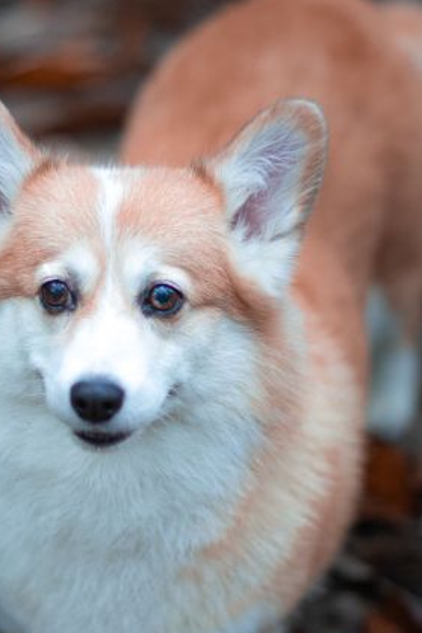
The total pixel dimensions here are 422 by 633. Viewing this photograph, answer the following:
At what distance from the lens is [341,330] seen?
130 inches

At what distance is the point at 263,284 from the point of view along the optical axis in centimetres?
279

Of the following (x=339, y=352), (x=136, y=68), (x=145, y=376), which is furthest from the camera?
(x=136, y=68)

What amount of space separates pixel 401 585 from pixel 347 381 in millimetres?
571

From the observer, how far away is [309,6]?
3.72 metres

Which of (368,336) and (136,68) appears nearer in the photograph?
(368,336)

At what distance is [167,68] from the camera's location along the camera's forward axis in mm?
3759

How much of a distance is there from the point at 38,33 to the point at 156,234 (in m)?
2.65

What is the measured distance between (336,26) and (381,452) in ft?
3.56

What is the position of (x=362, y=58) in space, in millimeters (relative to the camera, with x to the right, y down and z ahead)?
(375, -642, 3642)

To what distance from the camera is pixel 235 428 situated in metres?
2.72

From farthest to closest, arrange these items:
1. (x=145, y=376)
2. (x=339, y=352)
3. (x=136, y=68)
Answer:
(x=136, y=68) → (x=339, y=352) → (x=145, y=376)

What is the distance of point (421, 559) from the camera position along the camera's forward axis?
3.52 meters

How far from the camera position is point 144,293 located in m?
2.63

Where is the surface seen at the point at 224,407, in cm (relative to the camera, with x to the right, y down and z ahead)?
(2, 17, 269)

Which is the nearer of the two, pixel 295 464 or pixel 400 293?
pixel 295 464

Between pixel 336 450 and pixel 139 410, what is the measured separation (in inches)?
29.2

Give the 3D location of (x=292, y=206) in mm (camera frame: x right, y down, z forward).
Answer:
(155, -210, 2798)

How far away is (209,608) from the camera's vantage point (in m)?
2.82

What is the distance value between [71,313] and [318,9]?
1.45 metres

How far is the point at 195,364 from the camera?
2638 millimetres

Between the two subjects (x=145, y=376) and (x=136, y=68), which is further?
(x=136, y=68)

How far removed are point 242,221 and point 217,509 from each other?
56 centimetres
